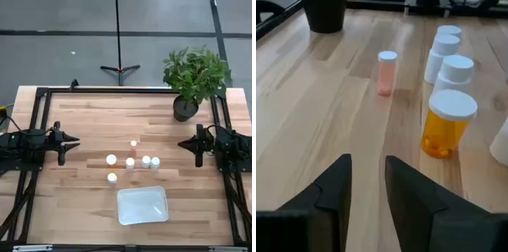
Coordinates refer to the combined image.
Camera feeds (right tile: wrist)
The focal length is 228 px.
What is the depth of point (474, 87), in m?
0.36
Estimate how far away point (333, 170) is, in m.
0.09
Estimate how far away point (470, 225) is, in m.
0.04
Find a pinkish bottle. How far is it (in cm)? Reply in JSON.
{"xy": [387, 70], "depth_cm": 31.4}
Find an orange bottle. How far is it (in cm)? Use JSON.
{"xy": [448, 126], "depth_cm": 21.8}
